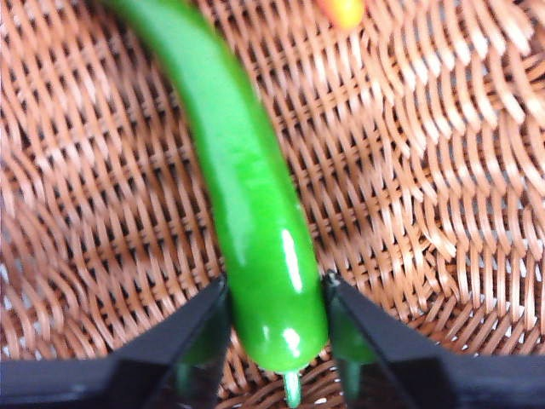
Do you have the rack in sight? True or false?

False

Give me the depth of the wicker basket at [443, 170]. Roughly is fine.

6 inches

At which pixel can you see a glossy green pepper, and how far away, in inches?

[256, 214], 5 inches

What's the camera depth reading for the point at [350, 354]? Roughly is fine.

4 inches

Seen from the camera, which is farther off, the point at [322, 333] or the point at [142, 394]?

The point at [322, 333]

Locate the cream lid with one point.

Not in view

